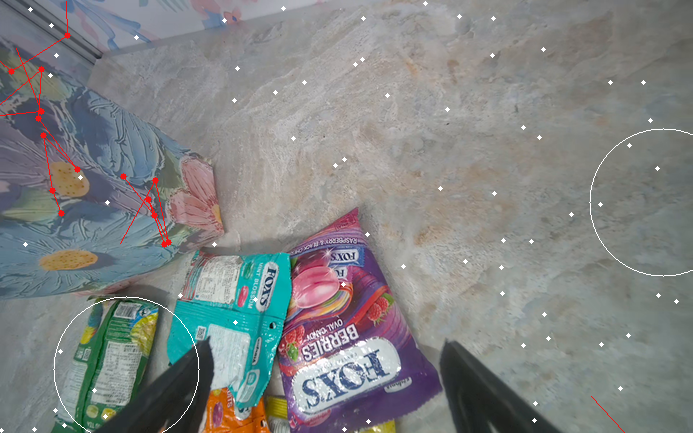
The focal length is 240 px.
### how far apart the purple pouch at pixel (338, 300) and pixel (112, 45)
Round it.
75 cm.

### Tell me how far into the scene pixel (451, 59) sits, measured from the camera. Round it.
27 cm.

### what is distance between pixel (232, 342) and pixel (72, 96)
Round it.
23 cm.

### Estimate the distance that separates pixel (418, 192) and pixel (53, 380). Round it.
57 cm.

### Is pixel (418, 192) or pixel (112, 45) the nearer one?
Pixel (418, 192).

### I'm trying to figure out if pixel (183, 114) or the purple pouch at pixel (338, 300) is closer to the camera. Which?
The purple pouch at pixel (338, 300).

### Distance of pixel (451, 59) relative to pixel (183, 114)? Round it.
40 cm.

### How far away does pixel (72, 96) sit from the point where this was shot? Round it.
19 cm.

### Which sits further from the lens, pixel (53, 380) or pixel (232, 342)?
Pixel (53, 380).

